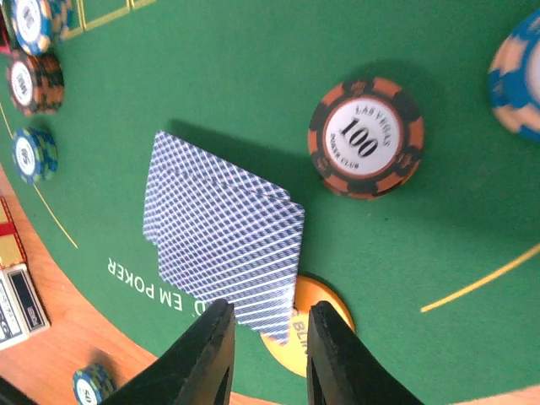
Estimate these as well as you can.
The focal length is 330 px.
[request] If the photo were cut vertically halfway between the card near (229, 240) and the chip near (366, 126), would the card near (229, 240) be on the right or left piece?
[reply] Left.
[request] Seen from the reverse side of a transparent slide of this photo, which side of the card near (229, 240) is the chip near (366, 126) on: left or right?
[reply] Left.
